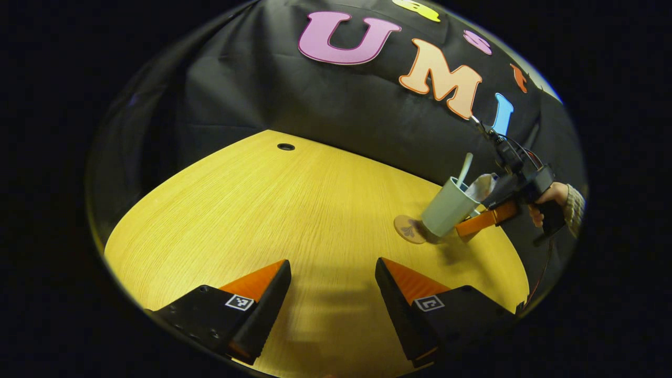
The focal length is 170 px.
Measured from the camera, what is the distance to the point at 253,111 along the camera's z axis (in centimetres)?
46.7

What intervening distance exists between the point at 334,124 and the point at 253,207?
42.7 centimetres

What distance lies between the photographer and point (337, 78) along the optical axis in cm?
41.6

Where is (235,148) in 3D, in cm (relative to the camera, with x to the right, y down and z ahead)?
(-26.2, -13.0, 36.7)

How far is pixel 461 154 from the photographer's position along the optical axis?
0.55 meters

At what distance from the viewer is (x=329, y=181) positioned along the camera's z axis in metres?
0.38

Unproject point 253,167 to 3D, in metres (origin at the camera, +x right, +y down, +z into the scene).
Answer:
(-0.176, -0.062, 0.325)

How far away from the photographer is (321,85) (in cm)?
43.3

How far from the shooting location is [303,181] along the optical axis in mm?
341

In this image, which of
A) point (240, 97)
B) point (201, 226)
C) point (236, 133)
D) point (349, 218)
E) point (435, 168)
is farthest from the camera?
point (435, 168)

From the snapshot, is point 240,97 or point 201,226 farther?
point 240,97

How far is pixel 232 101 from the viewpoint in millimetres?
404

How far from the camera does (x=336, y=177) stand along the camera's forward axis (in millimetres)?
403

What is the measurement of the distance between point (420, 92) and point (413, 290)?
61.1cm

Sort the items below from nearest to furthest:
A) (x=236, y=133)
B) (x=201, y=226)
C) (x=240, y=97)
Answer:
(x=201, y=226) → (x=240, y=97) → (x=236, y=133)

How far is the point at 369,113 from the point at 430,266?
1.697 ft

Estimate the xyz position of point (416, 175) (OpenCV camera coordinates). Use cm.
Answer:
(32.9, -8.3, 63.5)

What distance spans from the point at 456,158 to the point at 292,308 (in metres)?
0.76

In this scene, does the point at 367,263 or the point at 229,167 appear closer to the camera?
the point at 367,263

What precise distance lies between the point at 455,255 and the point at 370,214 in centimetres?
23.1

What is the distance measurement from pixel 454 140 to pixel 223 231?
2.488 ft

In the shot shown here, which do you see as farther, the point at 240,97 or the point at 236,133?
the point at 236,133

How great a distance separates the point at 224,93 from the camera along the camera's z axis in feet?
1.22
